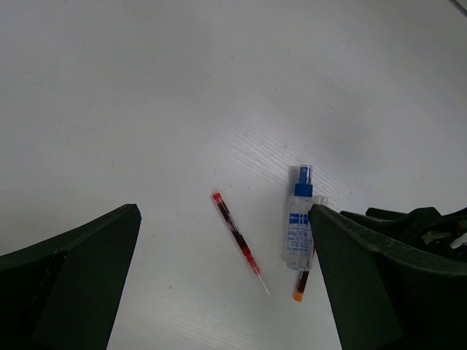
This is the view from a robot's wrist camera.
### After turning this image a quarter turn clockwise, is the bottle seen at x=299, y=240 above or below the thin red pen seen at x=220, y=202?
below

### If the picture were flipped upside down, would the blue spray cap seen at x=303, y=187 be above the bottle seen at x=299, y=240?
no

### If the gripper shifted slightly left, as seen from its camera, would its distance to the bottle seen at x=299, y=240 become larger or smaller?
larger

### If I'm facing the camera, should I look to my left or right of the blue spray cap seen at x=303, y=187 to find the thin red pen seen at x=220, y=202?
right

